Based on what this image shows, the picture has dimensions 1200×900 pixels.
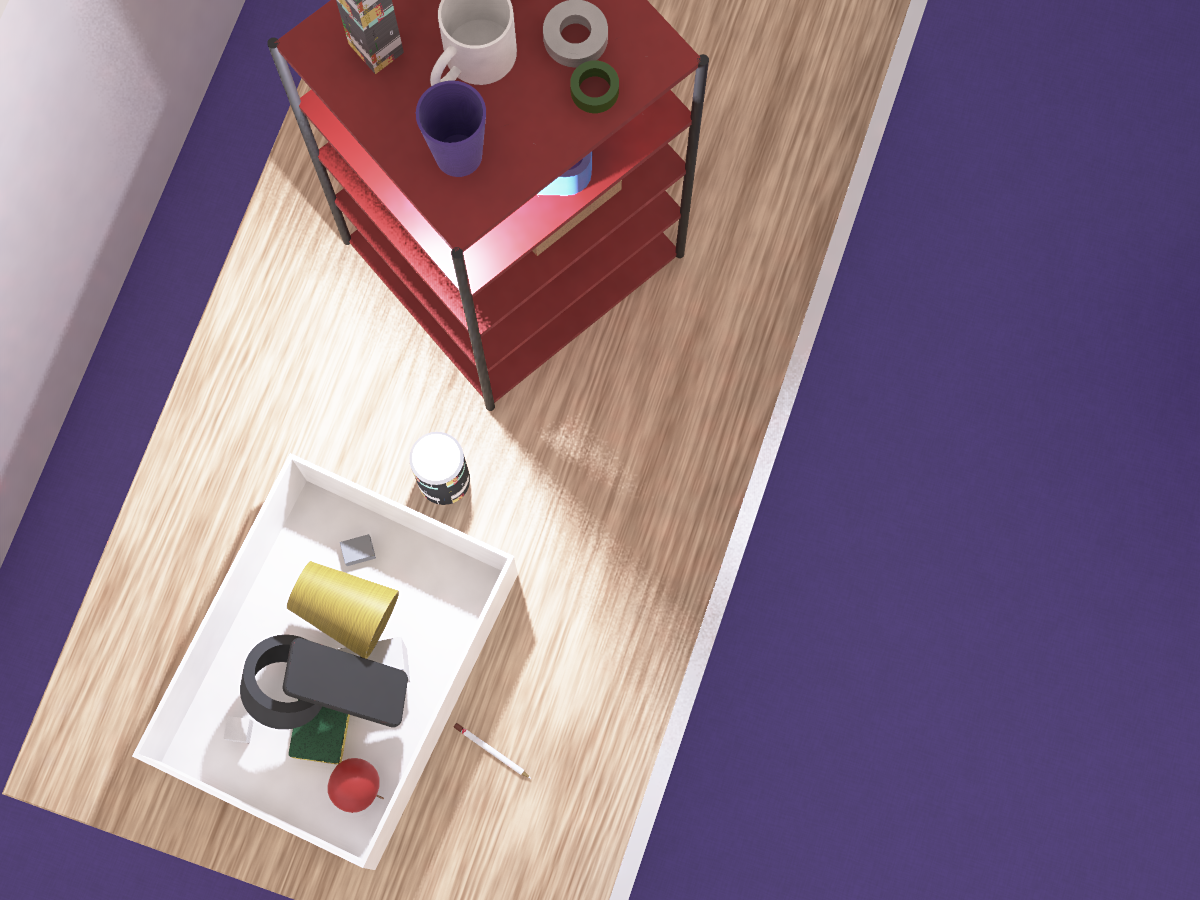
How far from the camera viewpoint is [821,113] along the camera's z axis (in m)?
2.476

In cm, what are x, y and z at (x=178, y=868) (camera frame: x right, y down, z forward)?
(-64.7, 64.2, 284.1)

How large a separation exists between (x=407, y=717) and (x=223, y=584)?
281mm

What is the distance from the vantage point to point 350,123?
1859mm

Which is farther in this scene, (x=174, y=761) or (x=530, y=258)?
(x=174, y=761)

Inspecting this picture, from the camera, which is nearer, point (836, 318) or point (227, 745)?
point (227, 745)

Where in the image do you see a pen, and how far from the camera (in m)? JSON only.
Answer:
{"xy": [490, 750], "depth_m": 2.263}

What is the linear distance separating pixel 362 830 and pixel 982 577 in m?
1.171

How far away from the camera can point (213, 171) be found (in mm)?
3120

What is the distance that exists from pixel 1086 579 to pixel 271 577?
1.345 metres

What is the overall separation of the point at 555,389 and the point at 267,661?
500 mm

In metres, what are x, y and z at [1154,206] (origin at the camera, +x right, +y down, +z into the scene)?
(0.930, -0.408, 3.105)

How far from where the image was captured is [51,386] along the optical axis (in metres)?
2.914

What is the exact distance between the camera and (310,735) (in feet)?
7.368

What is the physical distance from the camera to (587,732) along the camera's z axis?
227.6 centimetres

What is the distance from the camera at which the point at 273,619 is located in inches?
90.82

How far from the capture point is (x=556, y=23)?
1865 millimetres

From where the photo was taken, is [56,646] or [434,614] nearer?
[434,614]
